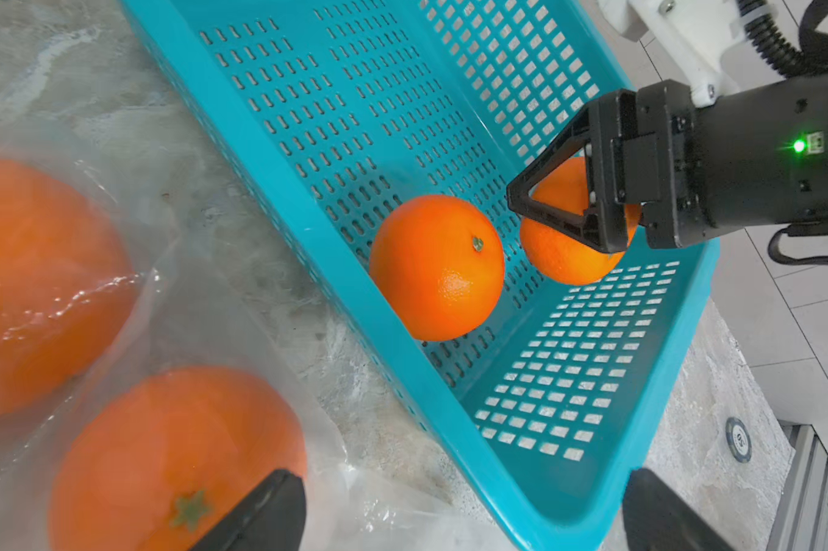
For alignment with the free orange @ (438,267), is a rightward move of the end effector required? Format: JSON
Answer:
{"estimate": false}
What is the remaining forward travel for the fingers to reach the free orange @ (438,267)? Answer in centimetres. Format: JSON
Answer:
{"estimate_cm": 11.3}
